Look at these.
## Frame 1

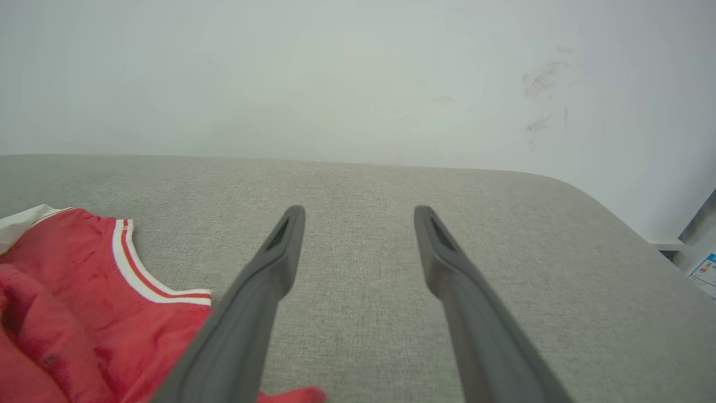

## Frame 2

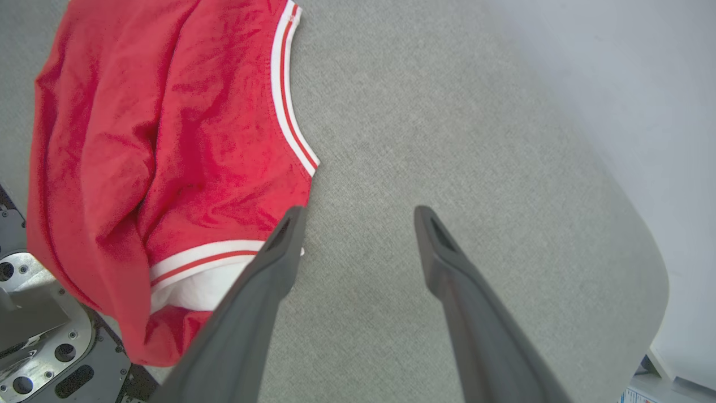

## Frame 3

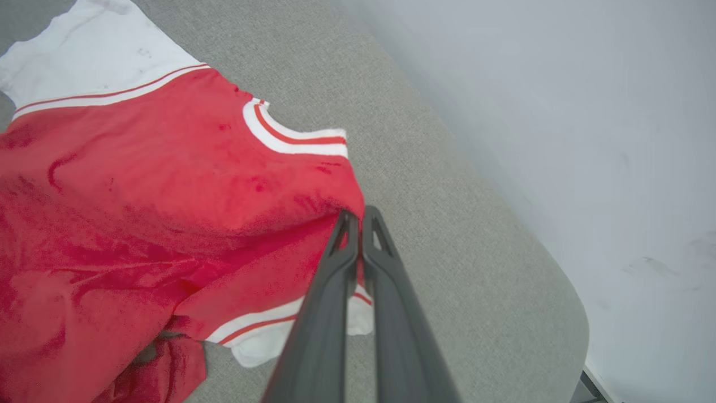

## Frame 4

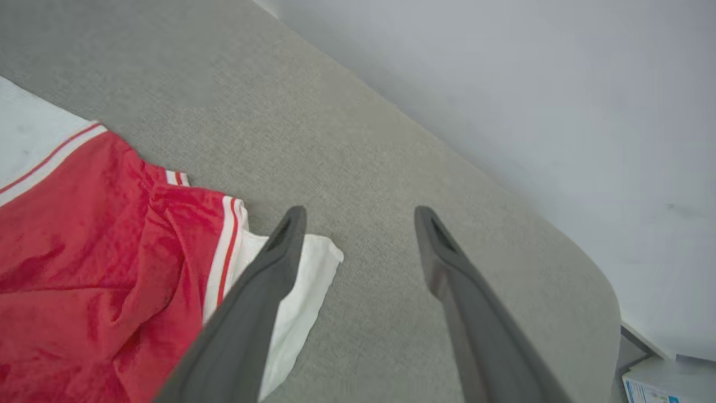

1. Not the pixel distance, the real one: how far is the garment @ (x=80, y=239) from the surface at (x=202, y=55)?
200 mm
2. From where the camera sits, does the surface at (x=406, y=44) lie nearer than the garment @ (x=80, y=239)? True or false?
False
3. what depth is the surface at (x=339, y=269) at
245 mm
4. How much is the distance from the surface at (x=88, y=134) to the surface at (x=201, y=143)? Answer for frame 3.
87 mm
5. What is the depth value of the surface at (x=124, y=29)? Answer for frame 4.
262 mm
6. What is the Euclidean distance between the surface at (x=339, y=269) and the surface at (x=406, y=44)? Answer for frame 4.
359 mm
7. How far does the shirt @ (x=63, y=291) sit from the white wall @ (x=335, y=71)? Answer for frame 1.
499 mm
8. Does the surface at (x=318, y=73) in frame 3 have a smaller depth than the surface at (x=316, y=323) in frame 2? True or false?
False
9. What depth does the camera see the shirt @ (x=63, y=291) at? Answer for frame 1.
200 mm
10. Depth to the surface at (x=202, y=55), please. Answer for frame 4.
275 mm
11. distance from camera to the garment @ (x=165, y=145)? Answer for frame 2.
190 mm
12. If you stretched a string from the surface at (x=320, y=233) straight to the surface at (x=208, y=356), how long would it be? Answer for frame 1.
216 mm
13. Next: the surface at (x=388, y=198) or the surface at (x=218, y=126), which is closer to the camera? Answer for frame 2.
The surface at (x=218, y=126)
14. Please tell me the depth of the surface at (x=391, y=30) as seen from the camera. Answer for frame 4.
413 mm
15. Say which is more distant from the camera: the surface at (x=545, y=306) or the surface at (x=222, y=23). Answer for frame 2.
The surface at (x=545, y=306)
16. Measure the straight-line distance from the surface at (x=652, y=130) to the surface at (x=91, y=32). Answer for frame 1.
1173 mm
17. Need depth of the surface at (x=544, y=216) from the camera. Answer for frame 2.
296 mm
